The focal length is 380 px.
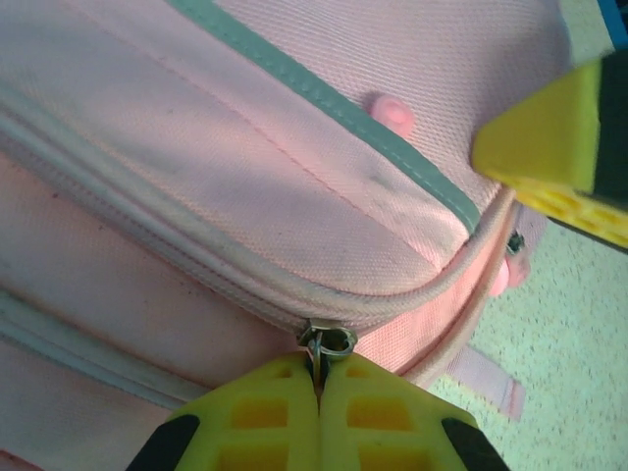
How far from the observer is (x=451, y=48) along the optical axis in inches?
5.27

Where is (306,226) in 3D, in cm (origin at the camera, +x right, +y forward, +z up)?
(-0.2, 9.8, 0.2)

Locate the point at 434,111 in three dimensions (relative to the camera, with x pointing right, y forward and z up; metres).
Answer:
(0.041, 0.129, 0.042)

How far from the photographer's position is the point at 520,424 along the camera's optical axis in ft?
0.912

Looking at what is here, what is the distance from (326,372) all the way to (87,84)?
0.277ft

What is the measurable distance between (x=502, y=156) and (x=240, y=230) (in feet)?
0.273

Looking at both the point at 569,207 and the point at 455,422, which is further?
the point at 569,207

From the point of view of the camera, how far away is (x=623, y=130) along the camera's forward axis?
0.093m

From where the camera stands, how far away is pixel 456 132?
13.1 centimetres

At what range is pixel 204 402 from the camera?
67 mm

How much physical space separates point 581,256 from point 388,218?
32.5cm

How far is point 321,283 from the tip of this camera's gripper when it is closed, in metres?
0.022

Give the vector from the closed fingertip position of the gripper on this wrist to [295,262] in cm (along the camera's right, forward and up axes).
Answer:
(-0.6, 0.1, 2.7)

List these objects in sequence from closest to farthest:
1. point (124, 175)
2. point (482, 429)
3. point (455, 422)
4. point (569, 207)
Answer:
point (455, 422) → point (124, 175) → point (569, 207) → point (482, 429)

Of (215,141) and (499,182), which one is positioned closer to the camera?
(215,141)

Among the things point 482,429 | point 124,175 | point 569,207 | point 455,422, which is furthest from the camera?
point 482,429

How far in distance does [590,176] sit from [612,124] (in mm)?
14

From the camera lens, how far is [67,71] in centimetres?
8.7

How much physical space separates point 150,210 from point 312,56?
64 millimetres

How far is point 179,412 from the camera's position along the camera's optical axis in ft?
0.211

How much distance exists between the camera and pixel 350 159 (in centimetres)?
10.7

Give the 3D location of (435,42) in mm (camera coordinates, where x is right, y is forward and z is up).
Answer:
(42, 132, 67)

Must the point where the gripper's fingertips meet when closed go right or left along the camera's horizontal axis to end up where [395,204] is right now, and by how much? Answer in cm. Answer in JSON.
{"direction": "right", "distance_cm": 2.2}

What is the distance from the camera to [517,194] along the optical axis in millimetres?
130

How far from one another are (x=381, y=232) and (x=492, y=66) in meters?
0.083

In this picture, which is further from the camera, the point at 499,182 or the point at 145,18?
the point at 499,182

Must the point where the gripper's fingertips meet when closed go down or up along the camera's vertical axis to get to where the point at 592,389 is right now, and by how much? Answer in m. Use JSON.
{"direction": "down", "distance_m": 0.095}
